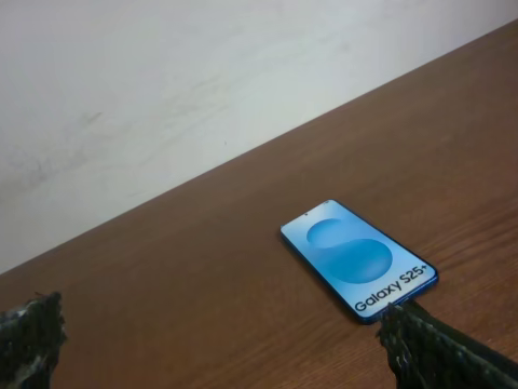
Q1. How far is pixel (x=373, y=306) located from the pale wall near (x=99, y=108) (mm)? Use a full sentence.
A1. Pixel (x=373, y=306) and the pale wall near (x=99, y=108) sit about 486mm from each other.

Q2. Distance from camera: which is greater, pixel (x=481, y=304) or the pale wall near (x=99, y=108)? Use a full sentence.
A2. Between pixel (x=481, y=304) and the pale wall near (x=99, y=108), the more distant from the lens is the pale wall near (x=99, y=108).

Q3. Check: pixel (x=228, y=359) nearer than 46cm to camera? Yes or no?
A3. Yes

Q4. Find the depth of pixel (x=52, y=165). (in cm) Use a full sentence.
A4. Looking through the camera, pixel (x=52, y=165) is about 55.0cm away.

